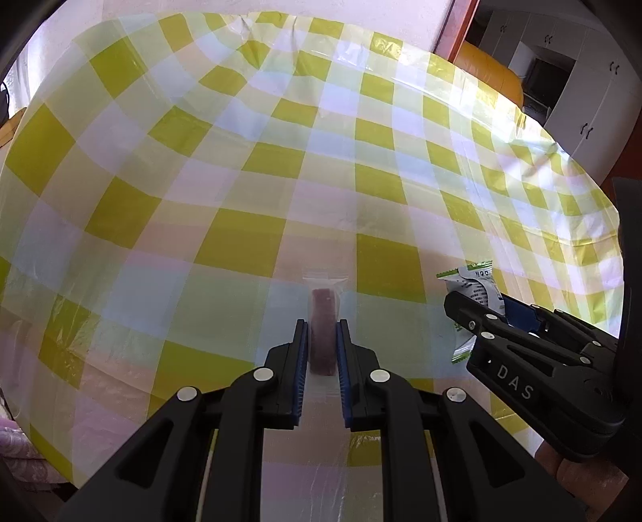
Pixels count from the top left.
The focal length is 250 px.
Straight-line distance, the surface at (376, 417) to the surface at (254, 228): 154 millimeters.
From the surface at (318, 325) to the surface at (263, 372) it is 52 millimeters.
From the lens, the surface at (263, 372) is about 76 millimeters away.
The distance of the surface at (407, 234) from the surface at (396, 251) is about 29 millimeters.
